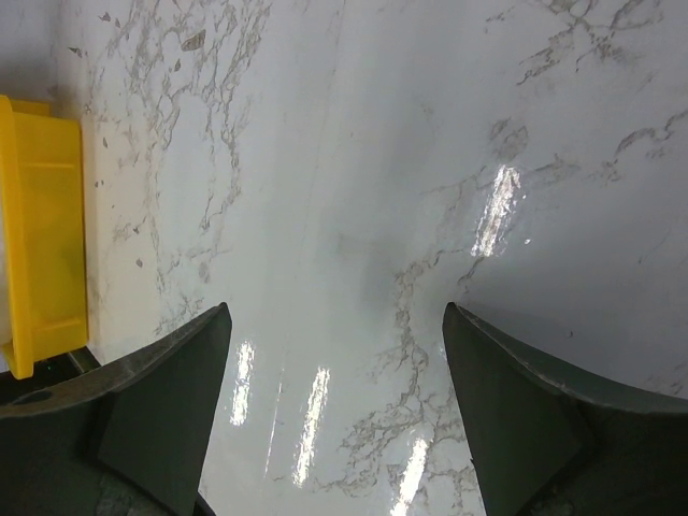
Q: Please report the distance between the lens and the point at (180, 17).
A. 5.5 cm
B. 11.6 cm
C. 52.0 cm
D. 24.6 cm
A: D
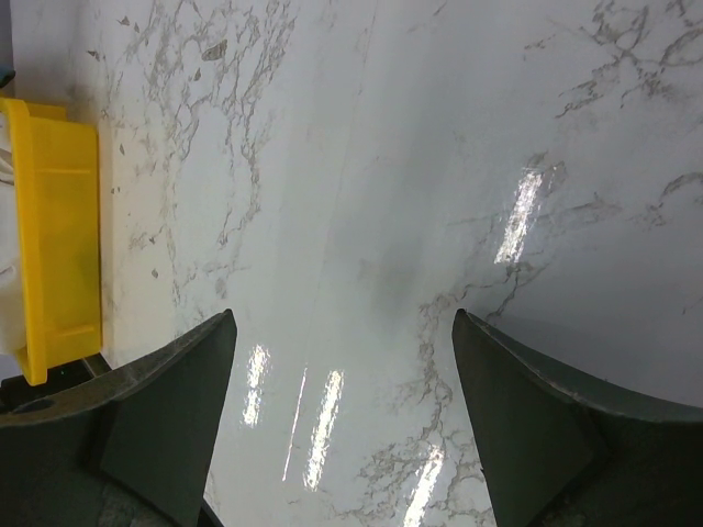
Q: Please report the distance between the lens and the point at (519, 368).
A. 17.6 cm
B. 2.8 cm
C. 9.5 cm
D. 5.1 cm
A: C
